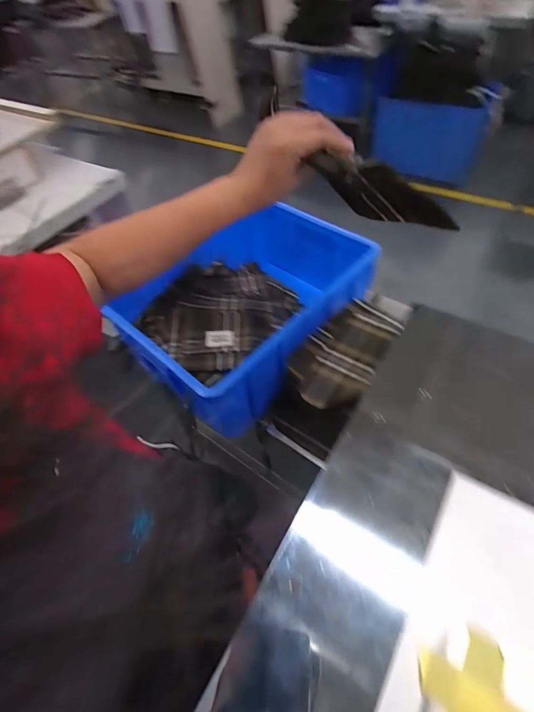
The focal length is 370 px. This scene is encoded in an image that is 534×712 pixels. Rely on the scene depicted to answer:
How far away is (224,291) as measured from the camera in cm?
95.0

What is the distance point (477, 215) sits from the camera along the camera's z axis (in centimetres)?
186.3

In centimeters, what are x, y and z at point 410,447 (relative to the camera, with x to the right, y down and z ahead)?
(12.9, 8.2, 33.3)

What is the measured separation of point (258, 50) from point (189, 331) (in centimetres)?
219.5

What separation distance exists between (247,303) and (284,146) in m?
0.561

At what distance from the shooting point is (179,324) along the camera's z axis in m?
0.879

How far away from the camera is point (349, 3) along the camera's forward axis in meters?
1.995

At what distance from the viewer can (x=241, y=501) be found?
1.690 feet

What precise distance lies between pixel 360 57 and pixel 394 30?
272 millimetres

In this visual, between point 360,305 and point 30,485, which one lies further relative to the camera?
point 360,305

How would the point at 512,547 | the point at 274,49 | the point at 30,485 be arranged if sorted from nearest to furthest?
the point at 512,547
the point at 30,485
the point at 274,49

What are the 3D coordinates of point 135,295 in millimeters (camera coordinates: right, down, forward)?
(-287, -133, 811)

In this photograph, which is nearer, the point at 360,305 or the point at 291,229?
the point at 360,305

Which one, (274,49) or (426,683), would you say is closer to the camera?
(426,683)

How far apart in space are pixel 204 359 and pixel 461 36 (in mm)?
2086

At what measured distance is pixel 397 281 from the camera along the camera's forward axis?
5.787ft

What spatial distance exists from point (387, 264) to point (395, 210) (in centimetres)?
145.7

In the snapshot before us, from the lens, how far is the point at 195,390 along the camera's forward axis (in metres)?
0.629

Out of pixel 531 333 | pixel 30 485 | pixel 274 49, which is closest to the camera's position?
pixel 30 485

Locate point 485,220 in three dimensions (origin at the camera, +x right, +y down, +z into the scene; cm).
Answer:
(108.4, -67.4, 183.5)

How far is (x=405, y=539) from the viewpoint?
0.295m

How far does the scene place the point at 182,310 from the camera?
88.8 cm

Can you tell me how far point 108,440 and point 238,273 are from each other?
59.4 centimetres
